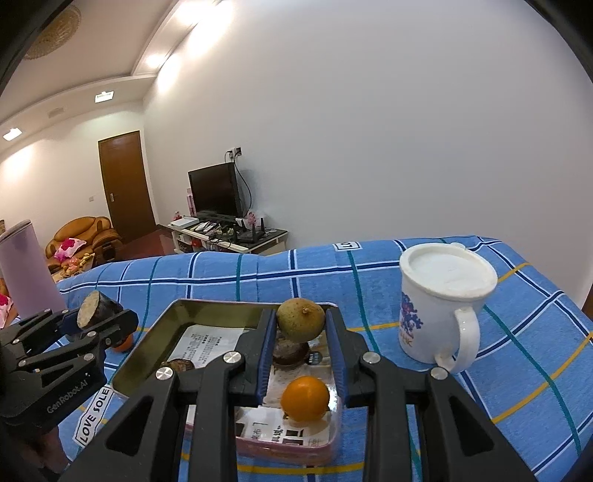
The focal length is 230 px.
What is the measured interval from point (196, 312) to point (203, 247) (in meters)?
1.91

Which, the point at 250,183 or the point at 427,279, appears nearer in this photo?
the point at 427,279

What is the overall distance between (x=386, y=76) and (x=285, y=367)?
1251 millimetres

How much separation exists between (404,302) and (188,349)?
24.9 cm

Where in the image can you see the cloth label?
[93, 415]

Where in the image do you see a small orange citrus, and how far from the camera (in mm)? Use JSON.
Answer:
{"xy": [305, 398], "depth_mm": 147}

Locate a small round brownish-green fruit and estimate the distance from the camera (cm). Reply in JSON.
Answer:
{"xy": [301, 319], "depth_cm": 11.6}

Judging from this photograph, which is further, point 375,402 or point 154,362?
point 154,362

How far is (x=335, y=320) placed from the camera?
0.10m

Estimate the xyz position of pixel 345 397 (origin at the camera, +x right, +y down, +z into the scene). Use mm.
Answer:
(15, 47, 64)

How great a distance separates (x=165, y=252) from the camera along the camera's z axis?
2844 millimetres

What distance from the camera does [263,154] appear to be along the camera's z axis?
1.52 m

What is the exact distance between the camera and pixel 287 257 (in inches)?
12.35

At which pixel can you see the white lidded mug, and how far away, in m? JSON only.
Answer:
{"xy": [441, 308], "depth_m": 0.153}

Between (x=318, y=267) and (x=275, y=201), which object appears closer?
(x=318, y=267)

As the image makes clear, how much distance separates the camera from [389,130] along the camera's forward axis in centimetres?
94.4

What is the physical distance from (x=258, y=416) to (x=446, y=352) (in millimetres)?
185

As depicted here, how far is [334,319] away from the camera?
0.10 meters

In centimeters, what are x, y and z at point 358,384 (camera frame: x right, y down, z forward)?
(2.0, 4.5, 6.8)

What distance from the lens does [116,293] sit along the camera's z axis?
0.30 m

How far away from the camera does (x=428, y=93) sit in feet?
2.39
